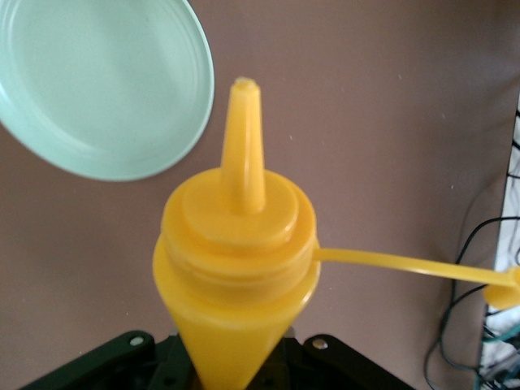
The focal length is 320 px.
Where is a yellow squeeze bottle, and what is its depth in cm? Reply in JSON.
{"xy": [236, 270], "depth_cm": 8.8}
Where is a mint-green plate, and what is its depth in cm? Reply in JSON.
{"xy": [107, 81], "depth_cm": 28.8}
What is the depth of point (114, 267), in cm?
39.6
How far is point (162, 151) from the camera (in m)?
0.318
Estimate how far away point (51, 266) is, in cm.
38.6
